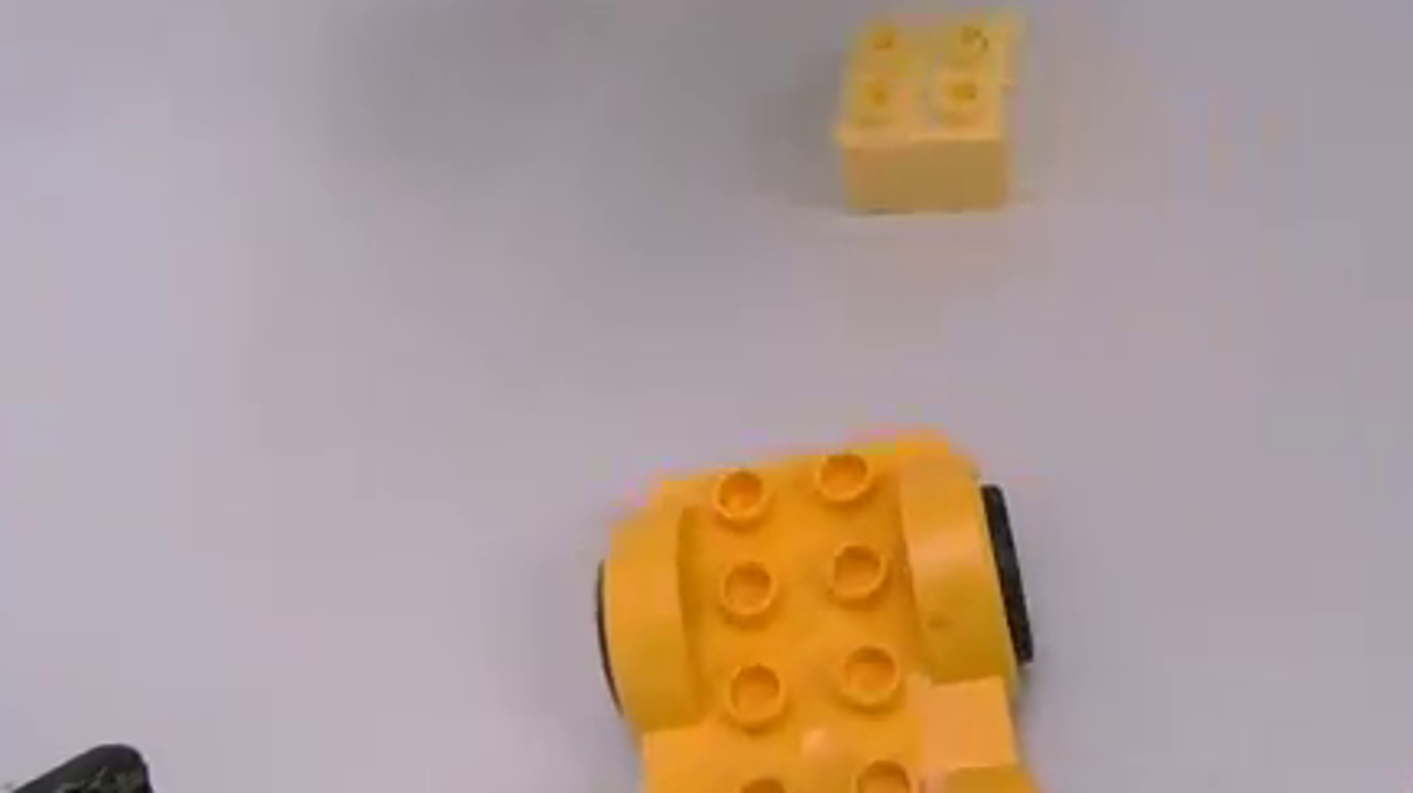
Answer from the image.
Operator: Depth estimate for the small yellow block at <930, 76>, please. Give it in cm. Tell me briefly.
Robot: The small yellow block at <930, 76> is at a depth of 24.4 cm.
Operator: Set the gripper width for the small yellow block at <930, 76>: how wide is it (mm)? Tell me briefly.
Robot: Side to side, the width of the small yellow block at <930, 76> is about 30 mm.
